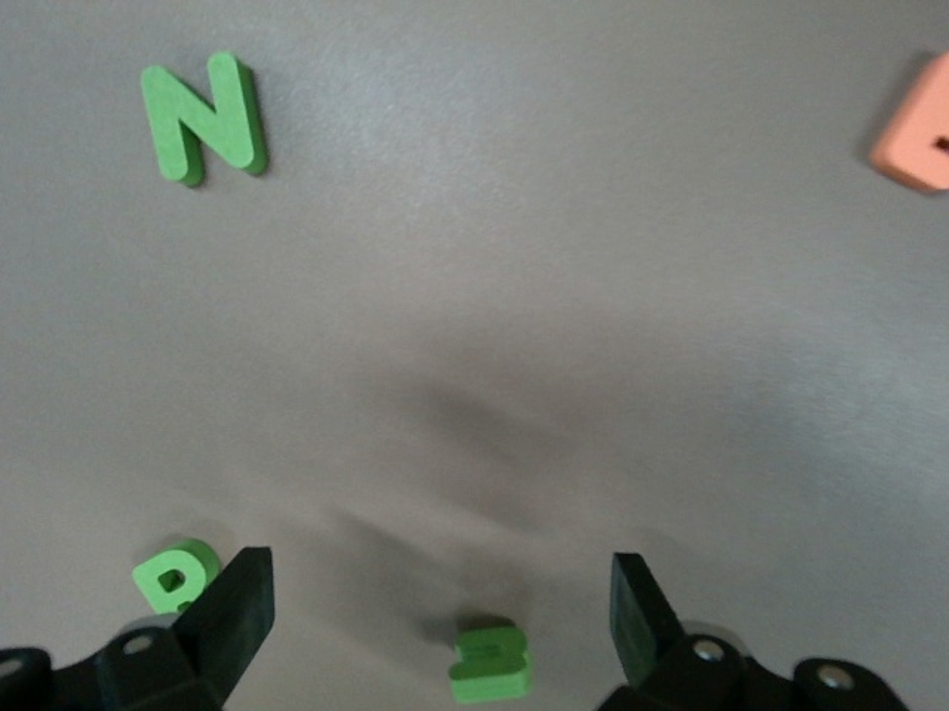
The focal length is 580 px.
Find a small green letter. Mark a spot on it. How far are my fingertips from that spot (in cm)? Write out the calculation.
Where the fingertips would meet: at (443, 578), depth: about 16.4 cm
Small green letter: at (490, 662), depth: about 17.6 cm
Forward = object depth - fingertip depth = 17.6 - 16.4 = 1.2 cm
Right of the fingertips: about 1.4 cm
Down from the fingertips: about 3.0 cm
Straight-line distance = sqrt(forward^2 + right^2 + down^2) = sqrt(1.2^2 + 1.4^2 + 3.0^2) = 3.5 cm
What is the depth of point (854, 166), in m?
0.157
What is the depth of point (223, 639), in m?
0.121
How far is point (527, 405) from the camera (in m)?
0.177
